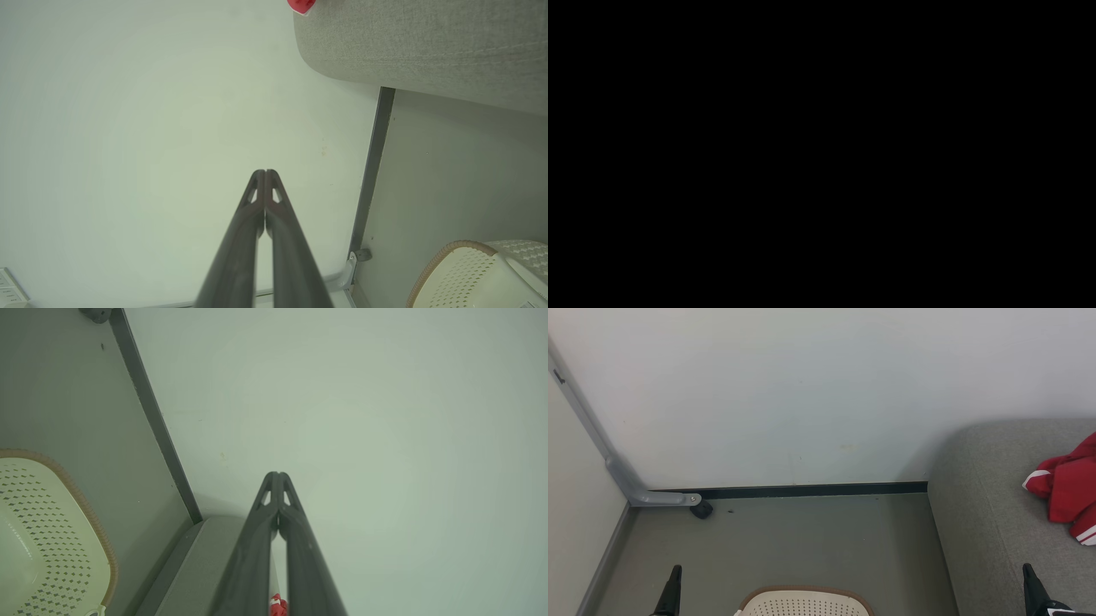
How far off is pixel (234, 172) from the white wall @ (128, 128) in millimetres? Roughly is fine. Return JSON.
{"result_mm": 305}

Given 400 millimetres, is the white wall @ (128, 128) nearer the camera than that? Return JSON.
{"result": false}

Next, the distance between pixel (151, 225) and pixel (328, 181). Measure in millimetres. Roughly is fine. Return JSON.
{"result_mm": 621}

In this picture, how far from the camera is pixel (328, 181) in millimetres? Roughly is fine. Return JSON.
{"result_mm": 744}

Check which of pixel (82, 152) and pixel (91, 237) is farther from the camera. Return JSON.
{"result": "pixel (91, 237)"}

